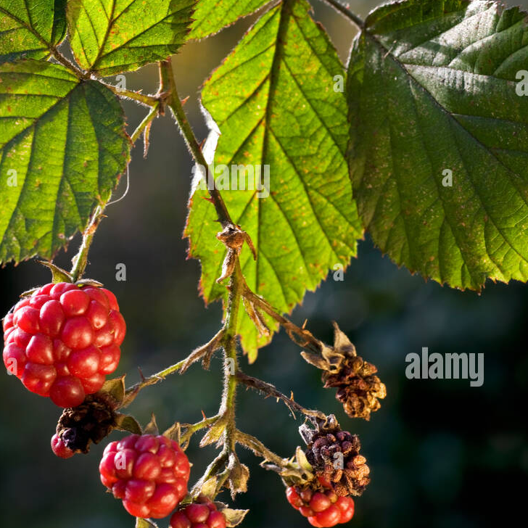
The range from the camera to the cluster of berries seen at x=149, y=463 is 150 millimeters.
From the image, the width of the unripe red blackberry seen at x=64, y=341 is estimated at 16 millimeters.
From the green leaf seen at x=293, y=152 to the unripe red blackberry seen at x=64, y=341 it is 58 millimeters.
